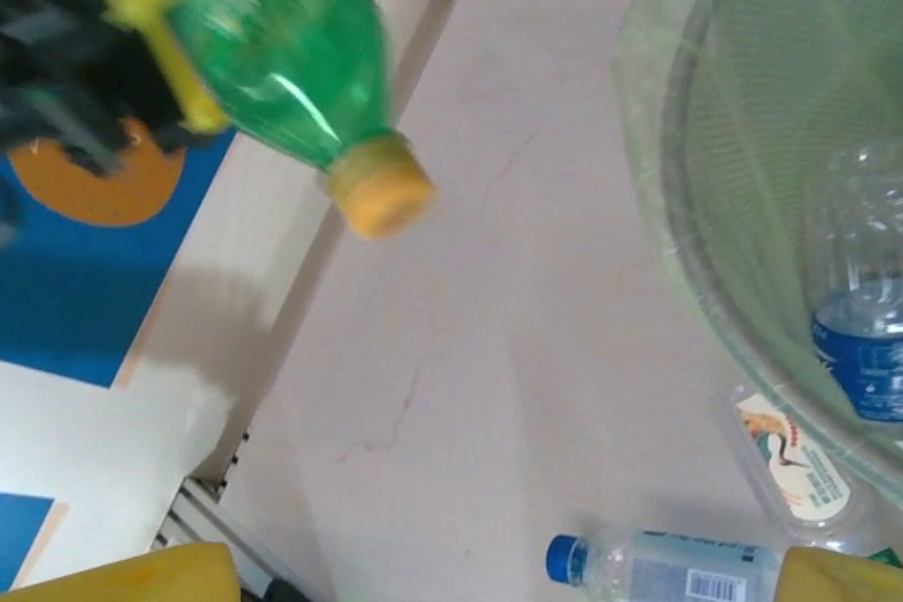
- Say the bottle located at column 282, row 34 is blown leftward. Does it drift toward the edge or the middle of the image?
- The edge.
- If you extend the line from the bottle located at column 282, row 34 through the blue cap located at column 568, row 550 beyond the blue cap located at column 568, row 550, does it keep heading right or left horizontally?
- Right.
- Sweeping upward from the bottom border of the picture, would the blue cap located at column 568, row 550 be reached after the bottle located at column 282, row 34?
- No.
- A scan reads the image's pixels row by row starting from the bottom. Which does it reach first, the blue cap located at column 568, row 550 or the bottle located at column 282, row 34?
- The blue cap.
- With view-space z negative in front of the camera, would the bottle located at column 282, row 34 or the blue cap located at column 568, row 550 have a z of greater magnitude? Answer the bottle located at column 282, row 34 or the blue cap located at column 568, row 550.
- The blue cap.
